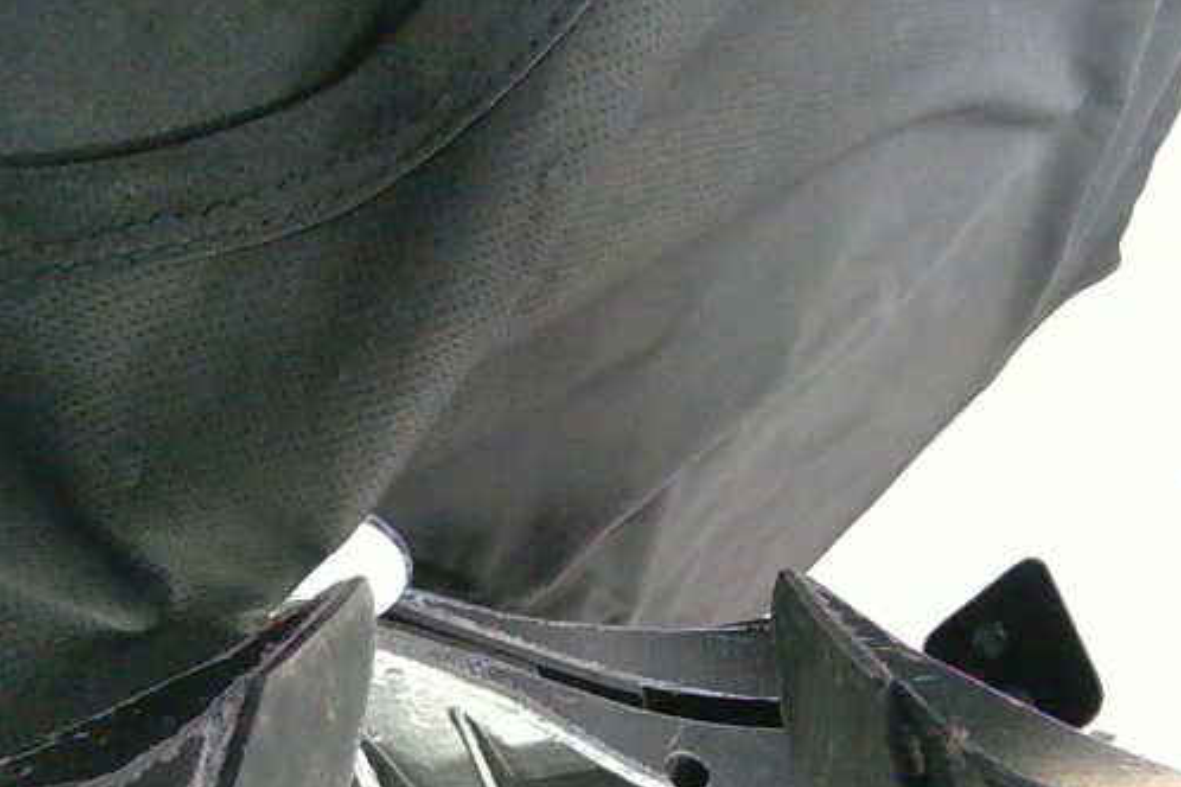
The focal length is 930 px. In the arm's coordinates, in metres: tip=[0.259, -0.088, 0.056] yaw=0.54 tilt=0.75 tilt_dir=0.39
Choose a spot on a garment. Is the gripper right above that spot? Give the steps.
Garment: pixel (570, 238)
Going straight down, the gripper lands at: (418, 442)
Error right in the picture ≈ 0.039 m
Error up in the picture ≈ 0.024 m
Picture right, in the arm's axes = (cos(yaw), sin(yaw)) = (cos(0.54), sin(0.54)) = (0.858, 0.514)
Picture up, in the arm's axes = (-sin(yaw), cos(yaw)) = (-0.514, 0.858)
Move = error right × picture right + error up × picture up = 0.039 × (0.858, 0.514) + 0.024 × (-0.514, 0.858) = (0.021, 0.041) m
Goal = tip + move = (0.259, -0.088) + (0.021, 0.041) = (0.280, -0.047) m
Distance to move = √(0.021² + 0.041²) = 0.046 m
Lined up (within 0.02 m)? 0.046 ≥ 0.02, so no
